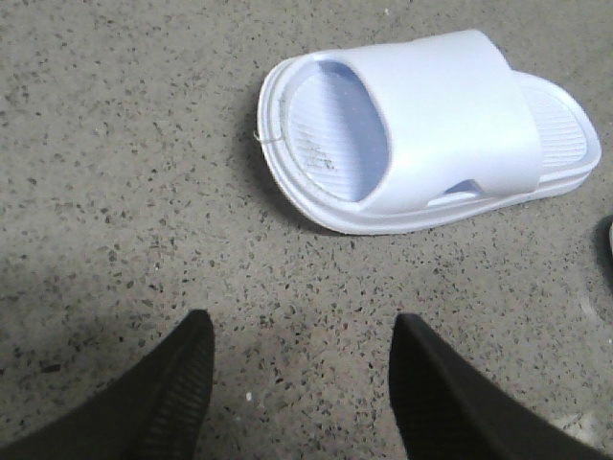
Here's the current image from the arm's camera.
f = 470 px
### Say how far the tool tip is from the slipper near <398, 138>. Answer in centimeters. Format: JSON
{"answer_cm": 10.8}

